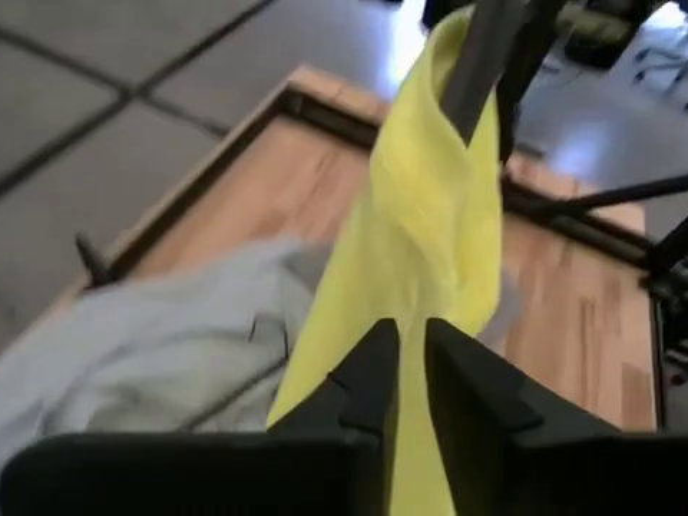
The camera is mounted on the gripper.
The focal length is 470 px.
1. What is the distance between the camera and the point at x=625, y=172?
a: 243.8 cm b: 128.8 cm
a
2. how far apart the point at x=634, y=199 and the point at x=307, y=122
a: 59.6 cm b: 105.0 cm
a
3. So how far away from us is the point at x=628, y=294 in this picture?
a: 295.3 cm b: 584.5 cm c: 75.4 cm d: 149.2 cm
c
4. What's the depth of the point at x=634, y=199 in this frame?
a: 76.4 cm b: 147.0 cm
a
